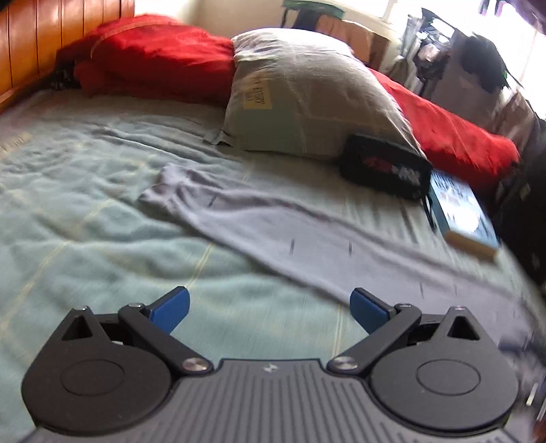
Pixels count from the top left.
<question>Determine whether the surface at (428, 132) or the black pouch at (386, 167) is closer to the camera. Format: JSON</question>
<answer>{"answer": "black pouch at (386, 167)"}</answer>
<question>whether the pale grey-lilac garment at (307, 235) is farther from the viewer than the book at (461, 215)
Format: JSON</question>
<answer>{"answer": false}</answer>
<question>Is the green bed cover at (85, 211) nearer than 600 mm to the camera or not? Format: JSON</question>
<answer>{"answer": true}</answer>
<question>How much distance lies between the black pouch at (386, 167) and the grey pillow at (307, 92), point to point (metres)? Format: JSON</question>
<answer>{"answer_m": 0.21}</answer>
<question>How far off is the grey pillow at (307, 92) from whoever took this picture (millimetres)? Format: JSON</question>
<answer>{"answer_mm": 442}</answer>
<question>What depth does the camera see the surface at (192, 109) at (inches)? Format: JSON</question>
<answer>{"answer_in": 20}</answer>
